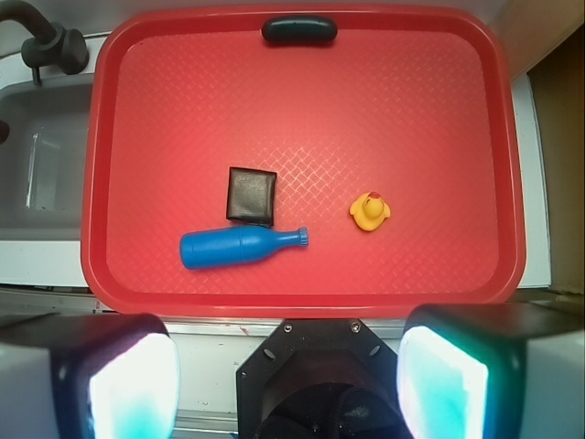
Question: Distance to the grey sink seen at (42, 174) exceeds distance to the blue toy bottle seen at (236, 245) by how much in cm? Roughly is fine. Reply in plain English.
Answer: 6 cm, approximately.

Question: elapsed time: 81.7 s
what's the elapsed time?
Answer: The elapsed time is 81.7 s.

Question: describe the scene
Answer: A red tray holds a blue bottle, a small black wallet-like item and a yellow toy duck, with a dark rounded object at its far edge. A grey sink with a tap is on the left, and a wooden surface is on the right. The gripper shows along the bottom, with bright light on both fingers.

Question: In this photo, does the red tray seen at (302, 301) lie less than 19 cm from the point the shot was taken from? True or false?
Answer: false

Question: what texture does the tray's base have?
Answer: a fine raised crosshatch pattern

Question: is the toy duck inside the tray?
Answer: Yes, the duck is sitting in the tray.

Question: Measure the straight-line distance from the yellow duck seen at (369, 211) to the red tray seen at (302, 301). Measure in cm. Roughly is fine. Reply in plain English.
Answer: Approximately 10 cm.

